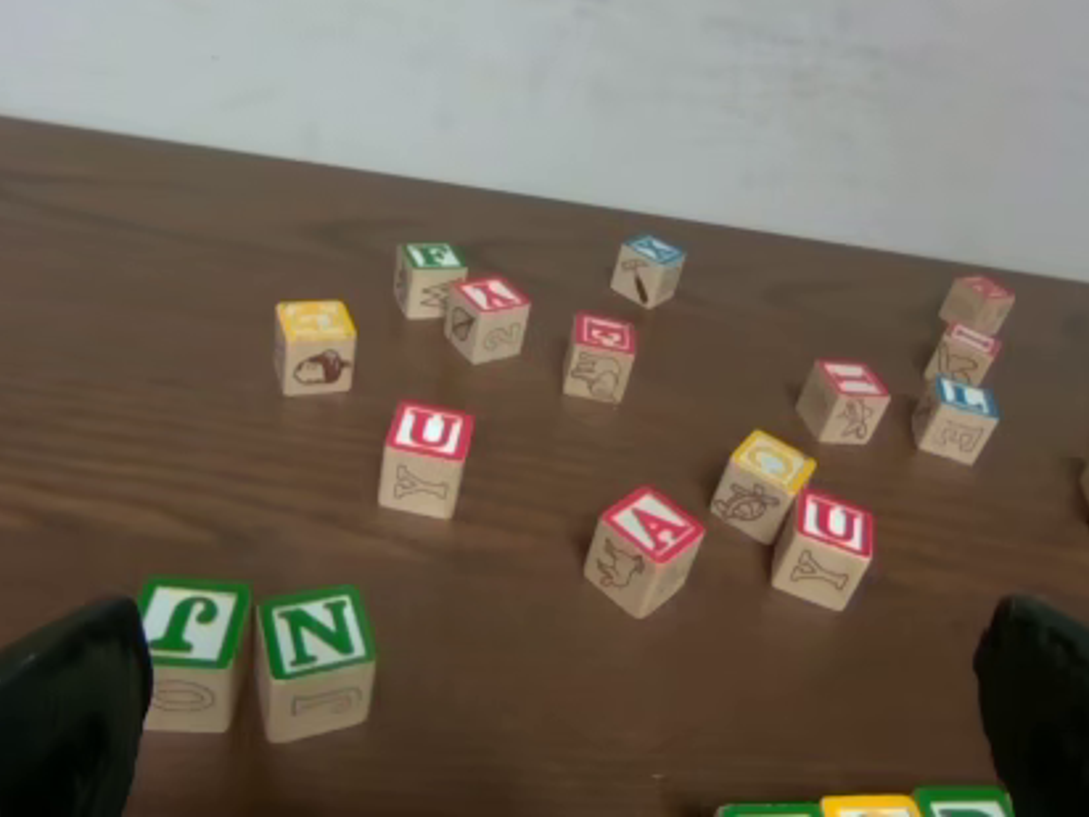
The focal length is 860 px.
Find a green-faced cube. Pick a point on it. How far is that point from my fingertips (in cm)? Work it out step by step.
Where the fingertips would meet: pixel (545, 646), depth ≈ 9.5 cm
Green-faced cube: pixel (194, 609), depth ≈ 24.4 cm
Ahead = object depth - fingertip depth = 24.4 - 9.5 = 14.9 cm
Right of the fingertips ≈ -10.2 cm
Down from the fingertips ≈ 4.2 cm
Distance = √(ahead² + right² + down²) = √(14.9² + (-10.2)² + 4.2²) = 18.5 cm
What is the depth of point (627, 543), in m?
0.30
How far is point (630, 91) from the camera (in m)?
0.59
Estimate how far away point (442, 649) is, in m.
0.28
